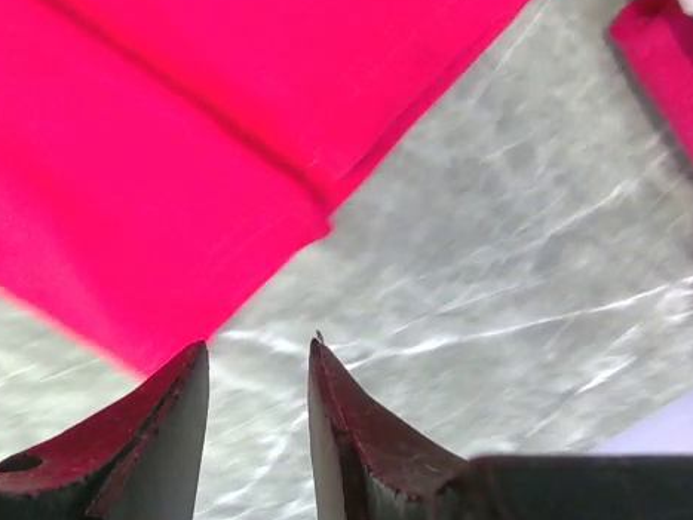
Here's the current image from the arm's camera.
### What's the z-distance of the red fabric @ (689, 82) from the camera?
I'd say 18.6 cm.

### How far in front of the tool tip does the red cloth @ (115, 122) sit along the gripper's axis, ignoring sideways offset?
6.9 cm in the pointing direction.

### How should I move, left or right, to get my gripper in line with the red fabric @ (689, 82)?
The red fabric @ (689, 82)? right.

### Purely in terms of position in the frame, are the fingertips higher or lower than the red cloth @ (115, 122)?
The fingertips are lower in the frame.

